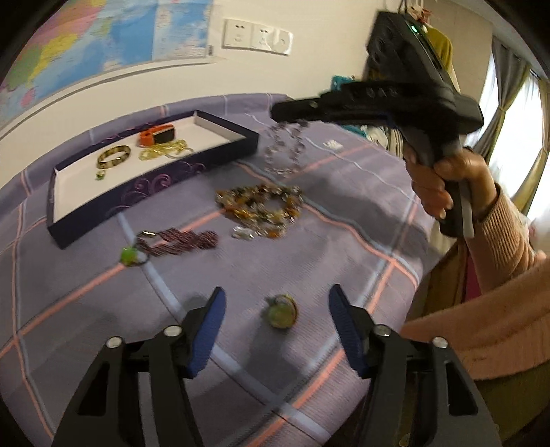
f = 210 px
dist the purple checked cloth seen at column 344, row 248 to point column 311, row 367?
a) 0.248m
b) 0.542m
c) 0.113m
c
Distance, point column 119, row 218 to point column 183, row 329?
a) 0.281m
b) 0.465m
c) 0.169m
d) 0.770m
c
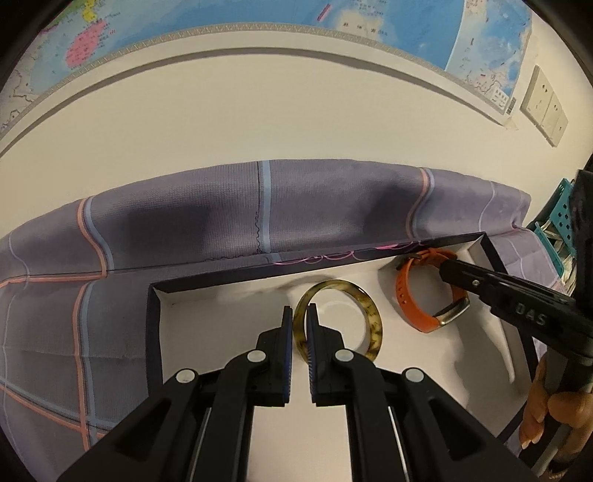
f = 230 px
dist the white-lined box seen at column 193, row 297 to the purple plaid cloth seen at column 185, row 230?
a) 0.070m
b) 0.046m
a
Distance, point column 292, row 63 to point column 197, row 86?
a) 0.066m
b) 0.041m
a
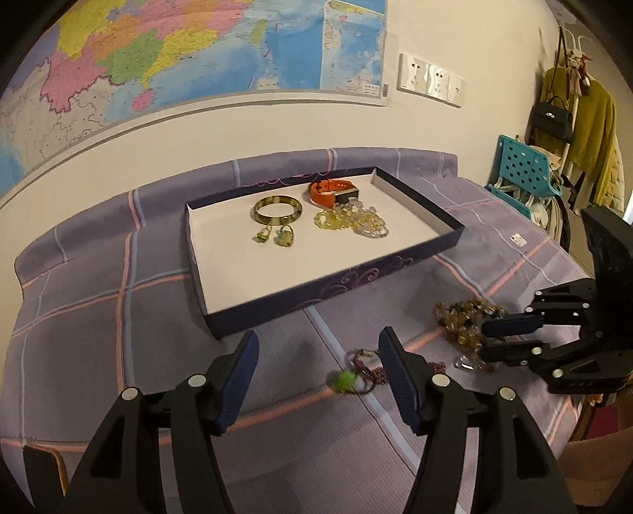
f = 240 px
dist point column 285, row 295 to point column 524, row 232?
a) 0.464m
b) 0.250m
a
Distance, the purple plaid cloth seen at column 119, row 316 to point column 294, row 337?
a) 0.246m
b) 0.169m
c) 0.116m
b
